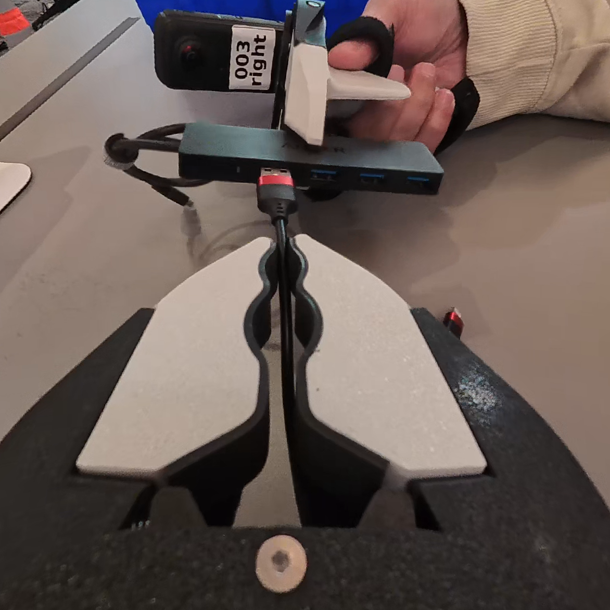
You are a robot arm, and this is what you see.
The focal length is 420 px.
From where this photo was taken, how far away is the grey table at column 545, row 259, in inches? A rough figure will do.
I'd estimate 9 in.
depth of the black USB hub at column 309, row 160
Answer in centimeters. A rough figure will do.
About 16 cm.
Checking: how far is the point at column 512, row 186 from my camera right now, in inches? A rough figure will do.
The depth is 11 in.
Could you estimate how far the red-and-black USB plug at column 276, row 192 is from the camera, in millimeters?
Its depth is about 148 mm.
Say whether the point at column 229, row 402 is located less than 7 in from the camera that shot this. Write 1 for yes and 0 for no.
1
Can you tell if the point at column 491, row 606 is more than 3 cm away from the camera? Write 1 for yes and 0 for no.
1
